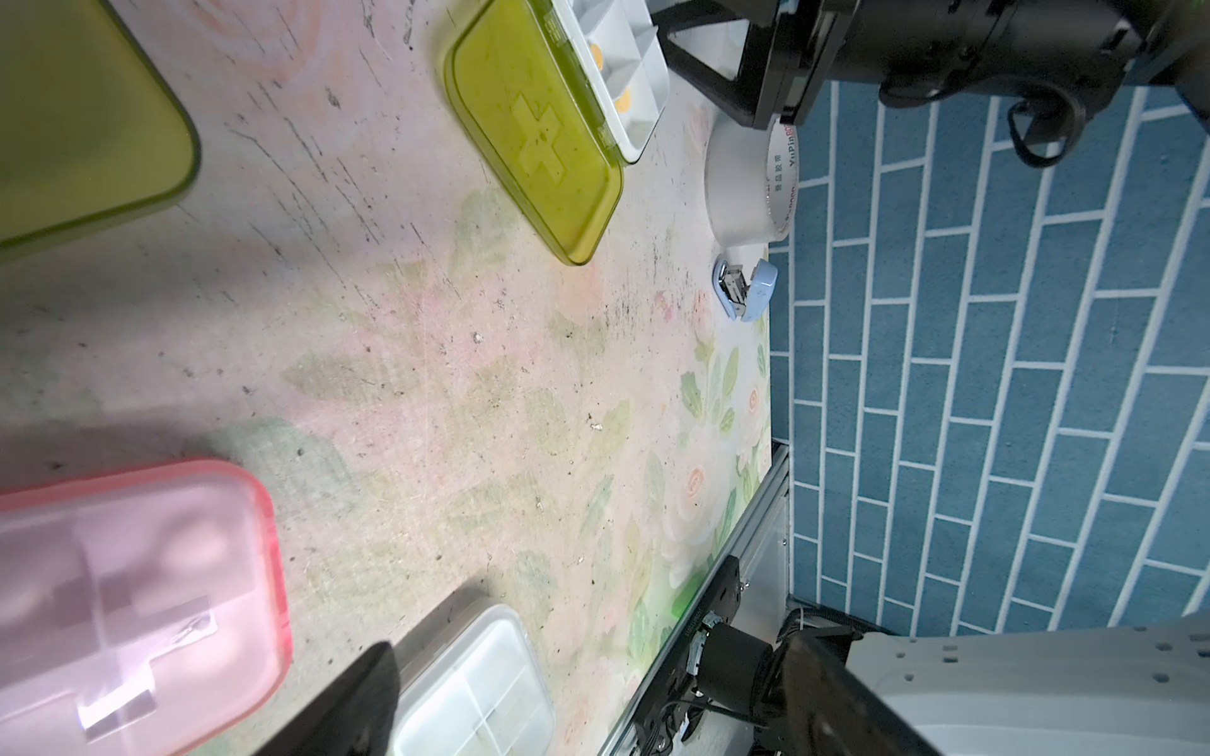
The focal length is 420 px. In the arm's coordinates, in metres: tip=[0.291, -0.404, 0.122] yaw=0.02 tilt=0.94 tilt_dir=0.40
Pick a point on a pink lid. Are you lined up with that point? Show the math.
Pink lid: at (149, 647)
Going straight down, the gripper lands at: (371, 519)
Gap right in the picture: about -0.062 m
Gap up in the picture: about -0.005 m
Picture right, in the arm's axes = (cos(yaw), sin(yaw)) = (cos(0.02), sin(0.02)) = (1.000, 0.020)
Picture up, in the arm's axes = (-sin(yaw), cos(yaw)) = (-0.020, 1.000)
Move = gap right * picture right + gap up * picture up = -0.062 * (1.000, 0.020) + (-0.005) * (-0.020, 1.000) = (-0.062, -0.006) m
Goal = tip + move = (0.291, -0.404) + (-0.062, -0.006) = (0.229, -0.410) m
Length of the move = sqrt((-0.062)^2 + (-0.006)^2) = 0.062 m
Lined up (within 0.02 m)? 0.062 >= 0.02, so no
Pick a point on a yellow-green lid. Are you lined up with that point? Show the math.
Yellow-green lid: at (518, 90)
Going straight down, the gripper lands at: (371, 519)
Gap right in the picture: about 0.073 m
Gap up in the picture: about 0.163 m
Picture right, in the arm's axes = (cos(yaw), sin(yaw)) = (cos(0.02), sin(0.02)) = (1.000, 0.020)
Picture up, in the arm's axes = (-sin(yaw), cos(yaw)) = (-0.020, 1.000)
Move = gap right * picture right + gap up * picture up = 0.073 * (1.000, 0.020) + 0.163 * (-0.020, 1.000) = (0.070, 0.164) m
Goal = tip + move = (0.291, -0.404) + (0.070, 0.164) = (0.361, -0.240) m
Length of the move = sqrt(0.070^2 + 0.164^2) = 0.178 m
Lined up (within 0.02 m)? 0.178 >= 0.02, so no
